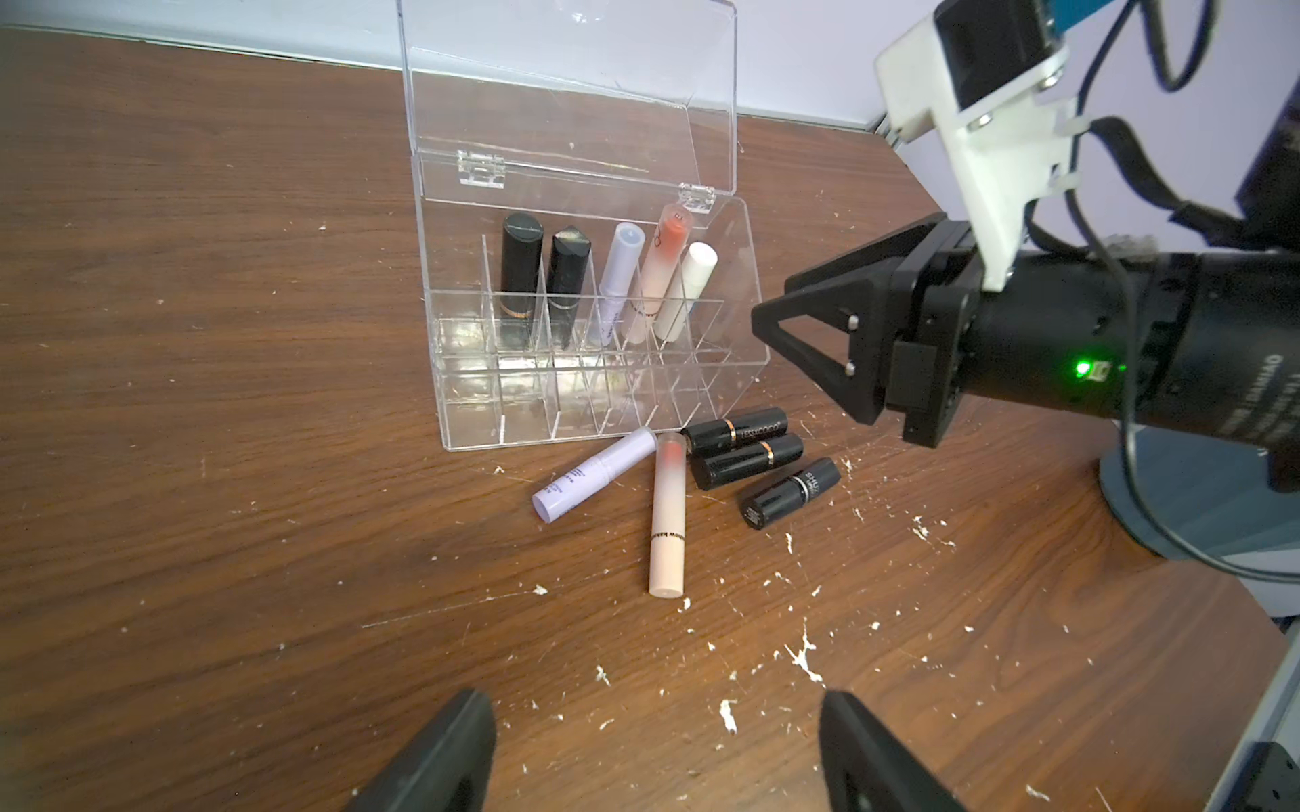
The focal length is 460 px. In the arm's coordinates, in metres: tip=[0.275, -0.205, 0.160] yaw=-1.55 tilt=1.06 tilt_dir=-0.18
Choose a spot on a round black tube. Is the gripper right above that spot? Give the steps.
Round black tube: at (520, 275)
Going straight down, the gripper lands at: (547, 727)
Offset right in the image ≈ -0.047 m
Offset up in the image ≈ 0.202 m
Image right, in the arm's axes = (cos(yaw), sin(yaw)) = (cos(-1.55), sin(-1.55)) = (0.021, -1.000)
Image up, in the arm's axes = (-sin(yaw), cos(yaw)) = (1.000, 0.021)
Move = offset right × image right + offset up × image up = -0.047 × (0.021, -1.000) + 0.202 × (1.000, 0.021) = (0.201, 0.051) m
Goal = tip + move = (0.275, -0.205) + (0.201, 0.051) = (0.476, -0.154) m
Length of the move = √(0.201² + 0.051²) = 0.207 m
Lined up (within 0.02 m)? 0.207 ≥ 0.02, so no
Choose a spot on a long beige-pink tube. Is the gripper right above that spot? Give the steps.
Long beige-pink tube: at (667, 520)
Going straight down, the gripper lands at: (547, 727)
Offset right in the image ≈ 0.053 m
Offset up in the image ≈ 0.093 m
Image right, in the arm's axes = (cos(yaw), sin(yaw)) = (cos(-1.55), sin(-1.55)) = (0.021, -1.000)
Image up, in the arm's axes = (-sin(yaw), cos(yaw)) = (1.000, 0.021)
Move = offset right × image right + offset up × image up = 0.053 × (0.021, -1.000) + 0.093 × (1.000, 0.021) = (0.094, -0.051) m
Goal = tip + move = (0.275, -0.205) + (0.094, -0.051) = (0.369, -0.256) m
Length of the move = √(0.094² + (-0.051)²) = 0.107 m
Lined up (within 0.02 m)? 0.107 ≥ 0.02, so no
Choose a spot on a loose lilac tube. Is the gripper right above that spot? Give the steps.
Loose lilac tube: at (594, 474)
Going straight down, the gripper lands at: (547, 727)
Offset right in the image ≈ 0.010 m
Offset up in the image ≈ 0.113 m
Image right, in the arm's axes = (cos(yaw), sin(yaw)) = (cos(-1.55), sin(-1.55)) = (0.021, -1.000)
Image up, in the arm's axes = (-sin(yaw), cos(yaw)) = (1.000, 0.021)
Move = offset right × image right + offset up × image up = 0.010 × (0.021, -1.000) + 0.113 × (1.000, 0.021) = (0.113, -0.008) m
Goal = tip + move = (0.275, -0.205) + (0.113, -0.008) = (0.388, -0.213) m
Length of the move = √(0.113² + (-0.008)²) = 0.113 m
Lined up (within 0.02 m)? 0.113 ≥ 0.02, so no
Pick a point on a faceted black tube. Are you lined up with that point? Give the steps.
Faceted black tube: at (569, 281)
Going straight down, the gripper lands at: (547, 727)
Offset right in the image ≈ -0.020 m, ignoring height (the point only appears right of the landing spot because of the viewpoint)
Offset up in the image ≈ 0.202 m
Image right, in the arm's axes = (cos(yaw), sin(yaw)) = (cos(-1.55), sin(-1.55)) = (0.021, -1.000)
Image up, in the arm's axes = (-sin(yaw), cos(yaw)) = (1.000, 0.021)
Move = offset right × image right + offset up × image up = -0.020 × (0.021, -1.000) + 0.202 × (1.000, 0.021) = (0.202, 0.024) m
Goal = tip + move = (0.275, -0.205) + (0.202, 0.024) = (0.477, -0.181) m
Length of the move = √(0.202² + 0.024²) = 0.203 m
Lined up (within 0.02 m)? 0.203 ≥ 0.02, so no
